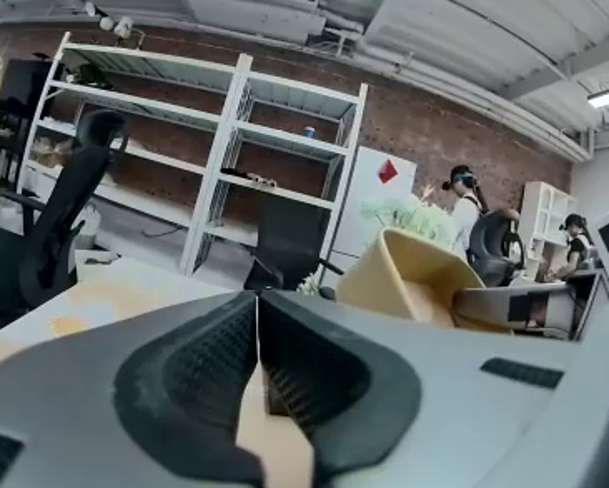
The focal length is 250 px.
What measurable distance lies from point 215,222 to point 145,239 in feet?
2.923

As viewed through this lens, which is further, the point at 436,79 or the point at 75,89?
the point at 436,79

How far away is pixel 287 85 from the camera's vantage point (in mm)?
1644

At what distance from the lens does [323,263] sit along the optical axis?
172.0cm

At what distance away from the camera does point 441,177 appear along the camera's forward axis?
261.8 cm

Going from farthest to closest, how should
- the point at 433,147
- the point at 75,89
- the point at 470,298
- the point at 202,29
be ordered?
the point at 433,147 > the point at 202,29 > the point at 75,89 > the point at 470,298

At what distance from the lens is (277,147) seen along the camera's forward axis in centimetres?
226.6

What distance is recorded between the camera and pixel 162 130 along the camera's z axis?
208.7cm

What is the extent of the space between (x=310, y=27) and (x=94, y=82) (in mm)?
2147

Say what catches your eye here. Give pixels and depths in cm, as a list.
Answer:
- container (431, 277): 24.6 cm

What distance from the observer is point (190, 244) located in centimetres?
175.9

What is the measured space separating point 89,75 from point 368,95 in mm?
2860

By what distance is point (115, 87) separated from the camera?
6.164ft

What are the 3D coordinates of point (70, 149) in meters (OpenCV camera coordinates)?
(-2.241, -0.783, 1.654)

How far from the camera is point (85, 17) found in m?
1.526

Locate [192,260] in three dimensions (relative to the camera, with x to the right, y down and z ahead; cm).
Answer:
(-82.8, 15.4, 179.8)

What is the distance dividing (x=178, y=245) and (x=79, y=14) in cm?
341.2

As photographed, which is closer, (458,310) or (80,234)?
(458,310)
